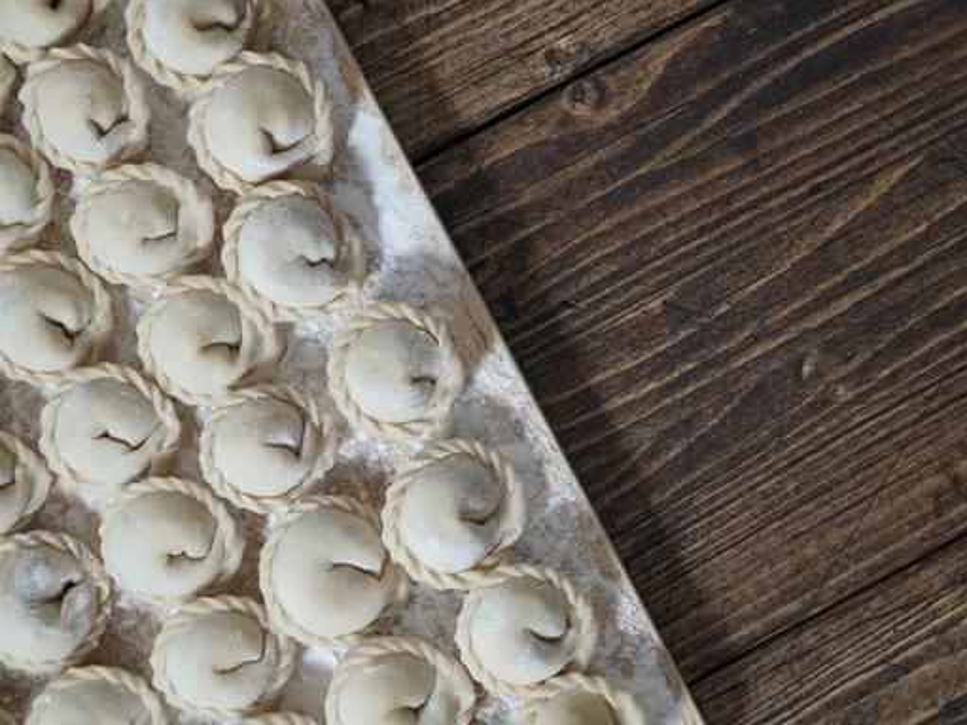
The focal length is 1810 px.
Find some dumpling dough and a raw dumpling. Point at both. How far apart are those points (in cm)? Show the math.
Dumpling dough: pixel (455, 513), depth ≈ 65.5 cm
Raw dumpling: pixel (335, 566), depth ≈ 66.0 cm
Difference in the image plane ≈ 4.8 cm
Depth difference = 66.0 − 65.5 = 0.5 cm
Total distance = √(difference in the image plane² + depth difference²) = √(4.8² + 0.5²) = 4.8 cm
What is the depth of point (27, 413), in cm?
68.1
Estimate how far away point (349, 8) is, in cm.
71.5
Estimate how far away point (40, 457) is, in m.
0.675
